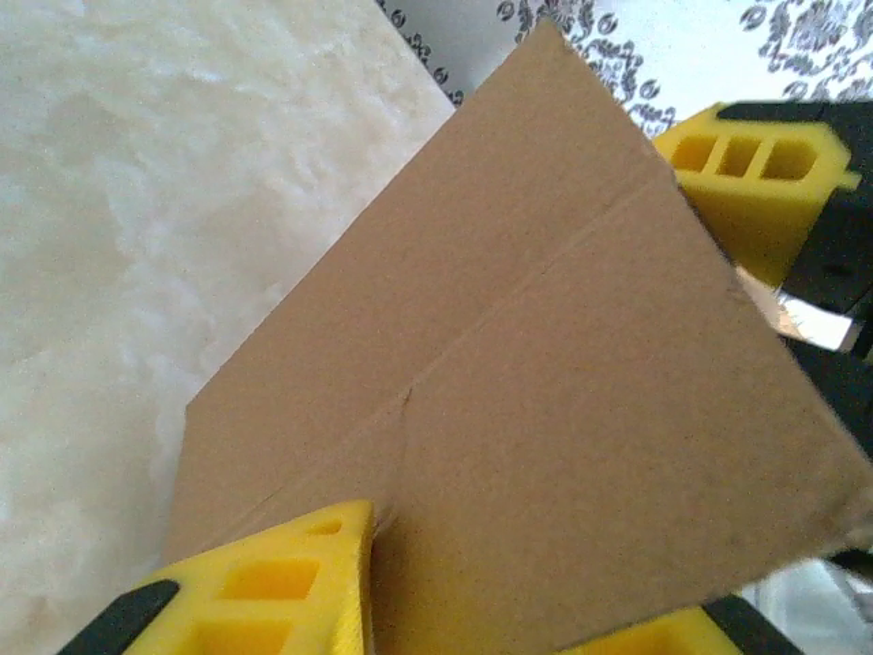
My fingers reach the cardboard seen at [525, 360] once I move 1 centimeter to the right, 3 centimeters up and 0 centimeters forward.
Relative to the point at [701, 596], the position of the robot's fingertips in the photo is higher.
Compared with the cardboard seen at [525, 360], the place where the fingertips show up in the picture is lower.
